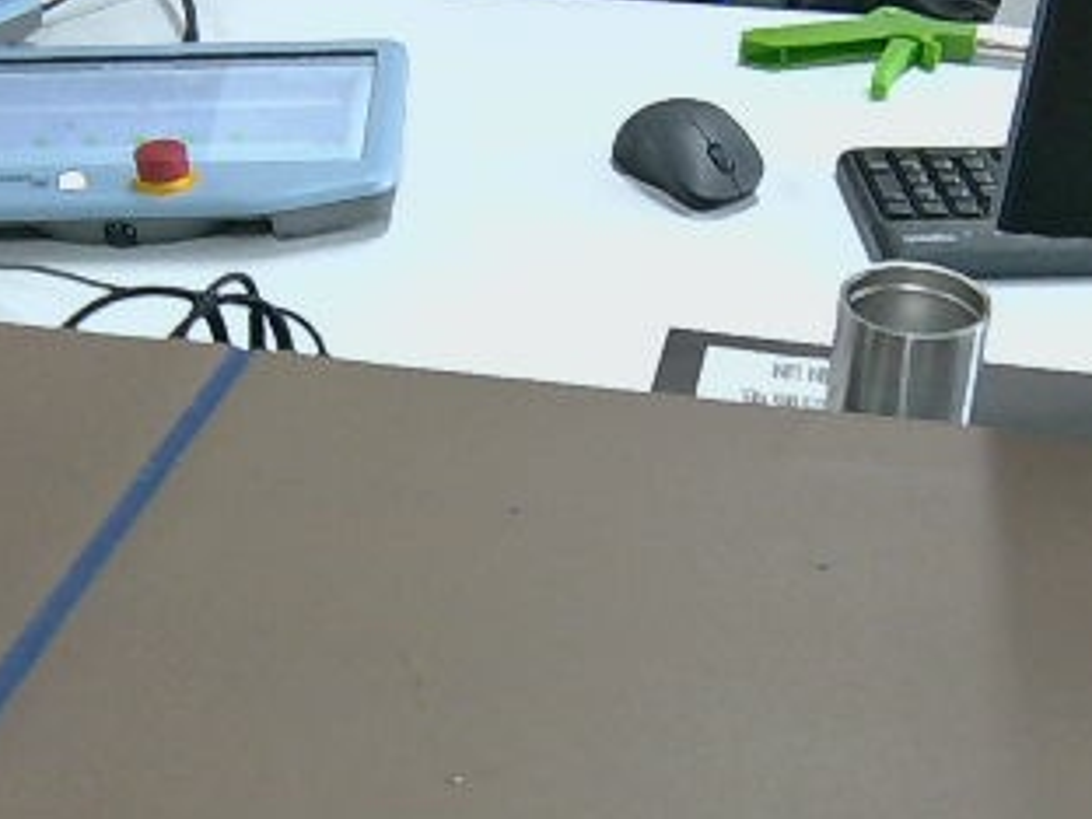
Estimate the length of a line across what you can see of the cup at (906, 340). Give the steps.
True span ≈ 5.2 cm
Opposite edges: (838, 331), (980, 350)
Span in the image = √((980 - 838)² + (350 - 331)²) = 143 px
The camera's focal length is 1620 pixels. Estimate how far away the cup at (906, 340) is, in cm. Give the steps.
Depth = focal length × true span / span in the image = 1620 × 5.2 / 143 = 58.9 cm
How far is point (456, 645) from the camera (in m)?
0.474
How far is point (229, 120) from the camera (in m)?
0.948
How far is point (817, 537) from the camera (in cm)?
51.7
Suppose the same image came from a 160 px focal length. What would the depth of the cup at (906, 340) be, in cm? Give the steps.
Depth = focal length × true span / span in the image = 160 × 5.2 / 143 = 5.8 cm
